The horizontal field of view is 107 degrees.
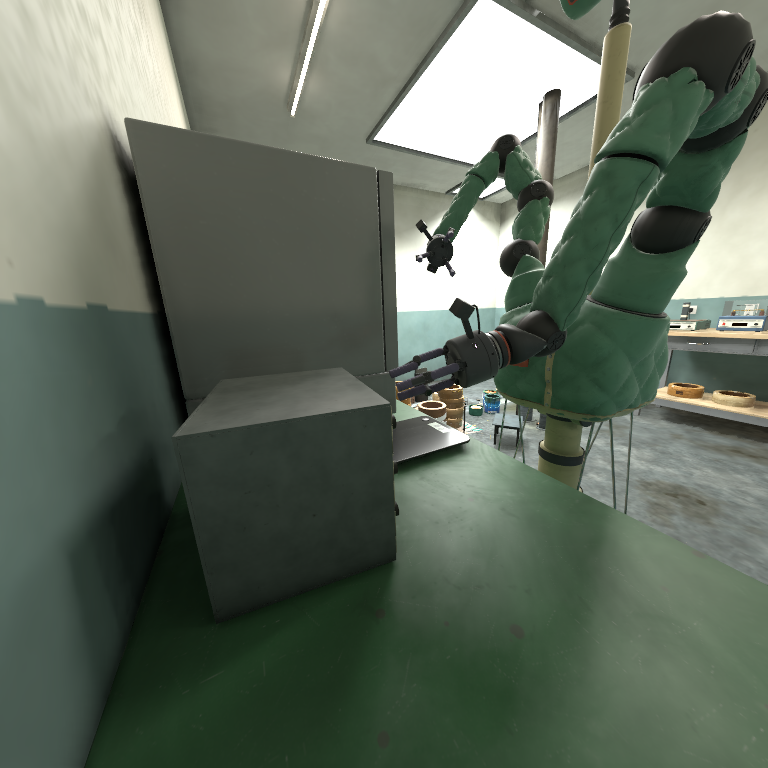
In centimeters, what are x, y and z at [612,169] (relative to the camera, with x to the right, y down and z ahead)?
(29.0, -27.2, 36.0)

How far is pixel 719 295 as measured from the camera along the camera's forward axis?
2.797 meters

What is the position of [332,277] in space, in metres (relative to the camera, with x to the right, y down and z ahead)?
(-0.111, -0.229, 0.611)

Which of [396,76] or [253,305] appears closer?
[253,305]

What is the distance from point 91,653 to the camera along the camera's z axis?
0.208 m

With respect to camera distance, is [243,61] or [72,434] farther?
[243,61]

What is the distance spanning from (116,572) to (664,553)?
1.843ft

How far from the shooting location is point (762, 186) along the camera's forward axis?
8.161ft

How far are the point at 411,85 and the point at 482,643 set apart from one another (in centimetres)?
317.0

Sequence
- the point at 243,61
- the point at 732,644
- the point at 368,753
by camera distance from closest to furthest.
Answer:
the point at 368,753 → the point at 732,644 → the point at 243,61

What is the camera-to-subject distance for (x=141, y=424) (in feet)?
1.208

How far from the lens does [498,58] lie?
201.1 cm

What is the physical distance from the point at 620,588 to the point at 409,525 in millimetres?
223

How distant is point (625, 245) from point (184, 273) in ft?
2.989

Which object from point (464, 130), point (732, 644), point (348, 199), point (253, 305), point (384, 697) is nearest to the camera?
point (384, 697)

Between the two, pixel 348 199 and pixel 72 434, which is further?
pixel 348 199

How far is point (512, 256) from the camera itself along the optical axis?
2.861 feet

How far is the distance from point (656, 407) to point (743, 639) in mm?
4149

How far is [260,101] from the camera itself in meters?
2.328

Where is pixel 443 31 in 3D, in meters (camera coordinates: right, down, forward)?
(0.377, -2.235, 1.801)

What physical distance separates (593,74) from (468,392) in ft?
10.555

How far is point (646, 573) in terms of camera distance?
0.976 ft

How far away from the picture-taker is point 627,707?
0.654 ft
